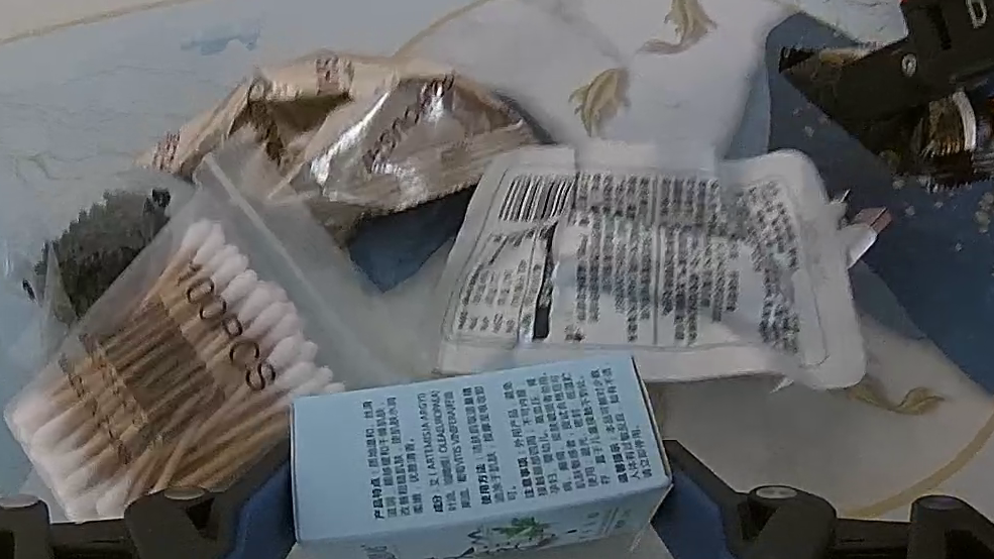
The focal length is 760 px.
The box near [529, 458] is roughly 3.2 cm across.
The estimated depth of the box near [529, 458] from the camera is 12.3 cm.
The estimate for the length of the box near [529, 458] is 6.2 cm.
